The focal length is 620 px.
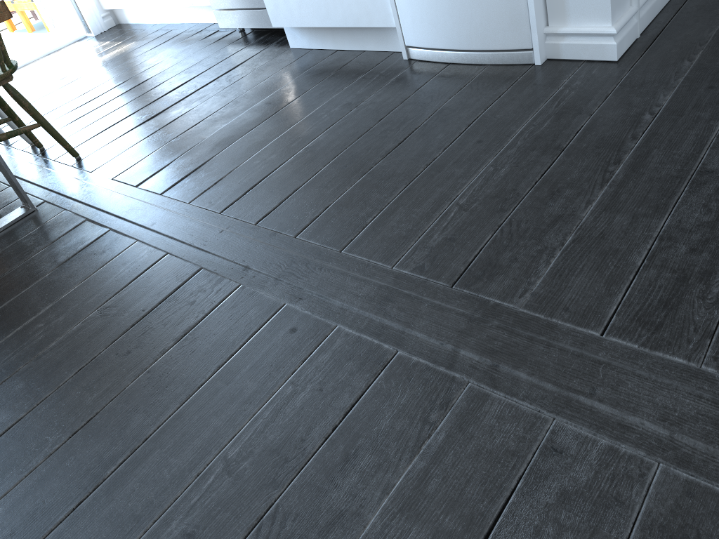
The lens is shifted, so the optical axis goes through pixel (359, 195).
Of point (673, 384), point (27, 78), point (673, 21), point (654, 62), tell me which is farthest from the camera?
point (27, 78)

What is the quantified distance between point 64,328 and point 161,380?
0.44 m

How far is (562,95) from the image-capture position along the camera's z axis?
2015 millimetres

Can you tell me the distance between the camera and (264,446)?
118 centimetres

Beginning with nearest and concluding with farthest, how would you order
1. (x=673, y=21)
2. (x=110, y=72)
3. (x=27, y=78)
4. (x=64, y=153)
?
1. (x=673, y=21)
2. (x=64, y=153)
3. (x=110, y=72)
4. (x=27, y=78)

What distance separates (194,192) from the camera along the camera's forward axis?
6.98 ft

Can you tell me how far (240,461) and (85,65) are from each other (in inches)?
138

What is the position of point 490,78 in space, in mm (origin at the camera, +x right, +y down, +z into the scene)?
(480, -431, 2265)

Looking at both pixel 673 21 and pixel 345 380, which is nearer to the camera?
pixel 345 380

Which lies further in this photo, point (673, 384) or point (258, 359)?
point (258, 359)

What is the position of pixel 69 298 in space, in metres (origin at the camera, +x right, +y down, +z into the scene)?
(-0.84, 0.30, 1.78)

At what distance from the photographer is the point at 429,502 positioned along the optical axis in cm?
101

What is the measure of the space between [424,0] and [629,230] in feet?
4.35

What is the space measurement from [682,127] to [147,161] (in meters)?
1.89

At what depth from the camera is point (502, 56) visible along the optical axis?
2.31 meters

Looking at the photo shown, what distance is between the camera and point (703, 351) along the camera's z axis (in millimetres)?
1101

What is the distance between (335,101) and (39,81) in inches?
98.7

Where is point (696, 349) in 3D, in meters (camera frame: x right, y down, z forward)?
(0.60, 0.28, 1.11)

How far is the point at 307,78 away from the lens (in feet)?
9.02

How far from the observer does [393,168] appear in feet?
6.27

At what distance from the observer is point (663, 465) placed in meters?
0.96

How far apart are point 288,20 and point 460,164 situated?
1508 millimetres

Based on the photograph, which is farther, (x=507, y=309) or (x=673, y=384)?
(x=507, y=309)
